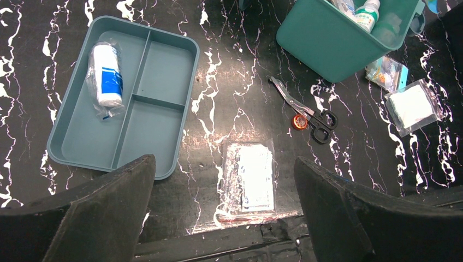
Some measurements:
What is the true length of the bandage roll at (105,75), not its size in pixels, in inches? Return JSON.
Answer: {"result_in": 4.3}
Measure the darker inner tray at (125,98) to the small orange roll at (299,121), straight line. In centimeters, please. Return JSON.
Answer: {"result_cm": 27.4}
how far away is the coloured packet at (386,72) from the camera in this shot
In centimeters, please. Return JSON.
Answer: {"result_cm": 45.2}
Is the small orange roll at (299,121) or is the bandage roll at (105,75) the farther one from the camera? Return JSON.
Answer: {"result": "small orange roll"}
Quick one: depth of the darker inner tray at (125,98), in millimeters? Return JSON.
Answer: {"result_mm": 341}
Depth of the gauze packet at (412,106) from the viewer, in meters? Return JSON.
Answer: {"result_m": 0.459}
